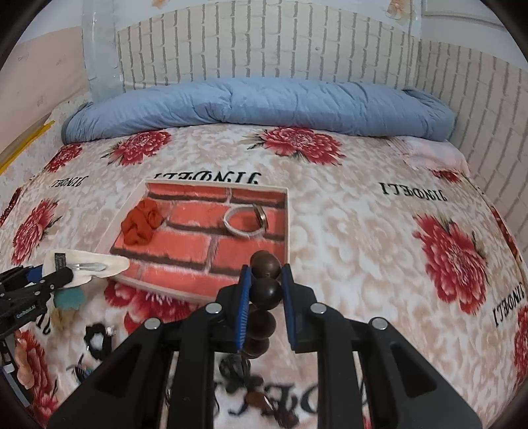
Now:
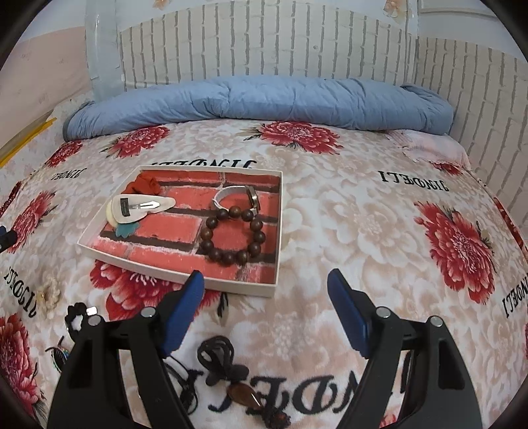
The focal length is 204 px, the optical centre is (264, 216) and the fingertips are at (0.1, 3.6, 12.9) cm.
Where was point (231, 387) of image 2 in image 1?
[248, 394]
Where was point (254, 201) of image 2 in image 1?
[262, 220]
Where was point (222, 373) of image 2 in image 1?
[240, 381]
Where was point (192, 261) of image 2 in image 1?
[205, 281]
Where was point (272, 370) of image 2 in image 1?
[283, 378]
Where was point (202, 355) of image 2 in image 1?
[222, 368]
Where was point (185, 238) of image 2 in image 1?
[197, 257]
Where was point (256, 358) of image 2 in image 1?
[268, 368]
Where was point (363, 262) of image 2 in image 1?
[362, 279]
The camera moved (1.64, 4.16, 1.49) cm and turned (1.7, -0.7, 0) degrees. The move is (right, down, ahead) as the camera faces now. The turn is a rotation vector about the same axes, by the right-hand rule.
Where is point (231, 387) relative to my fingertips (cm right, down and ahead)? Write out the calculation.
In image 1: (248, 394)
Lens distortion: too large to triangulate
Depth ≈ 15.3 cm
Right of the camera ≈ -3.4 cm
Down from the camera ≈ 17.7 cm
Offset = (right, down, depth) - fingertips = (-3.4, 17.7, 15.3) - (0.1, 3.6, 12.9) = (-3.5, 14.1, 2.4) cm
If I closed now, would that point be between the fingertips? no
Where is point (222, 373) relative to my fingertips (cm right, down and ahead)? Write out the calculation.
In image 1: (240, 381)
Lens distortion: too large to triangulate
Depth ≈ 15.0 cm
Right of the camera ≈ -4.1 cm
Down from the camera ≈ 15.1 cm
Offset = (right, down, depth) - fingertips = (-4.1, 15.1, 15.0) - (0.1, 3.6, 12.9) = (-4.2, 11.5, 2.1) cm
If I closed now, would that point be between the fingertips? no
